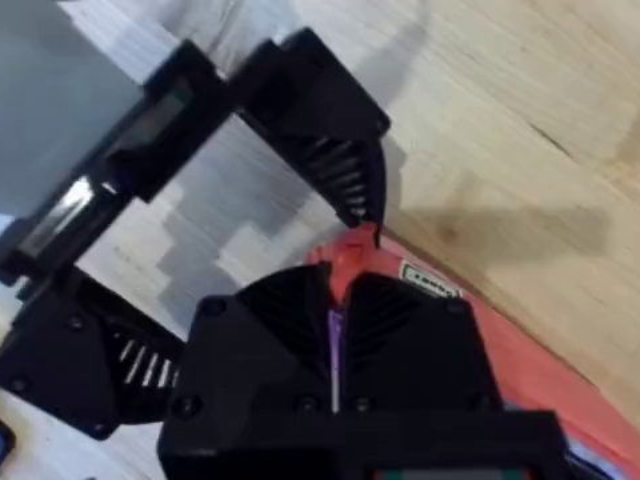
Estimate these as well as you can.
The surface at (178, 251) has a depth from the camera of 332 mm.
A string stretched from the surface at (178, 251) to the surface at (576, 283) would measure 258 mm.
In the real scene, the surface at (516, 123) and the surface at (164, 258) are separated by 246 mm, point to point.
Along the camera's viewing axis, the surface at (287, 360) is 149 mm out.
